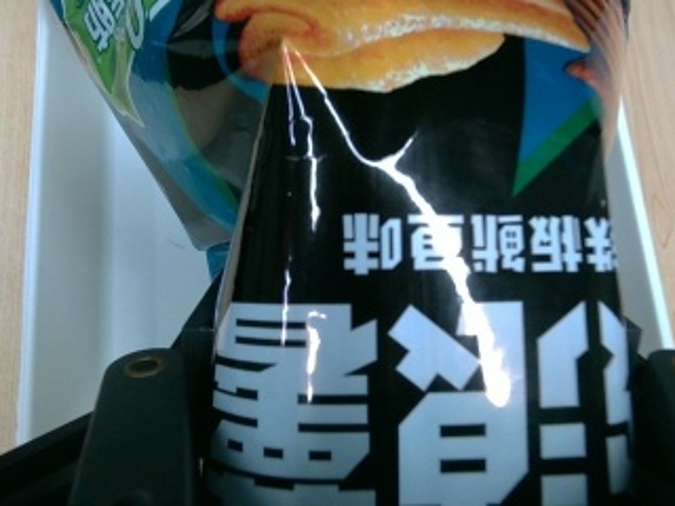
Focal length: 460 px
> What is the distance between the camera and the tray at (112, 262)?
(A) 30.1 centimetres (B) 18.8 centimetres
(B) 18.8 centimetres
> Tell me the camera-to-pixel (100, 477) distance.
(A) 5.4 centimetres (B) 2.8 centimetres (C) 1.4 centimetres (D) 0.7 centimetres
(A) 5.4 centimetres
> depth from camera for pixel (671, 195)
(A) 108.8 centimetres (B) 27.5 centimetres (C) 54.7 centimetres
(B) 27.5 centimetres
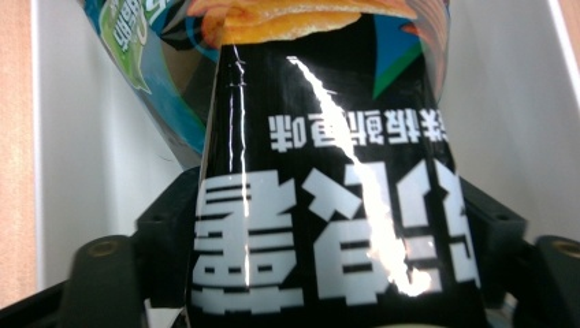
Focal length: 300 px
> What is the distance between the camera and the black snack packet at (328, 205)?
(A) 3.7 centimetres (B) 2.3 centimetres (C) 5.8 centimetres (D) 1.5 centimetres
(C) 5.8 centimetres
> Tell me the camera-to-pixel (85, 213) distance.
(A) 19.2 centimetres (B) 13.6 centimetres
(B) 13.6 centimetres
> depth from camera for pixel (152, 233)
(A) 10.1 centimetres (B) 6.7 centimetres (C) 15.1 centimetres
(B) 6.7 centimetres
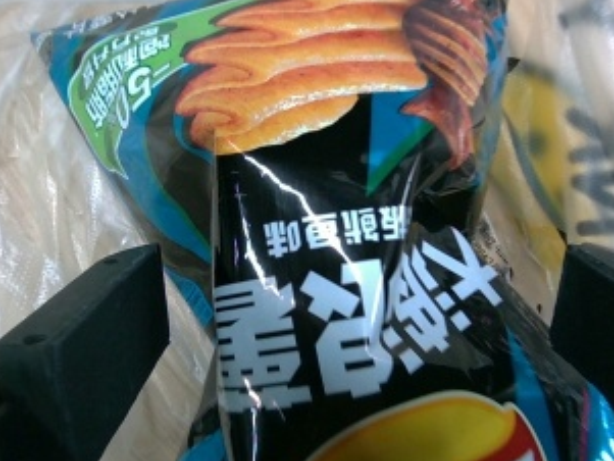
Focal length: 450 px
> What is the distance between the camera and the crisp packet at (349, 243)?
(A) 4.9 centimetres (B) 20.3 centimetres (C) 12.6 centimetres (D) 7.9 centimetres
(D) 7.9 centimetres
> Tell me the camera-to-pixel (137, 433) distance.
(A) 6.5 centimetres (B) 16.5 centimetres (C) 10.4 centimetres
(B) 16.5 centimetres
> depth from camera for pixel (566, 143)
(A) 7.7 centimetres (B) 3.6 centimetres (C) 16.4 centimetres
(C) 16.4 centimetres
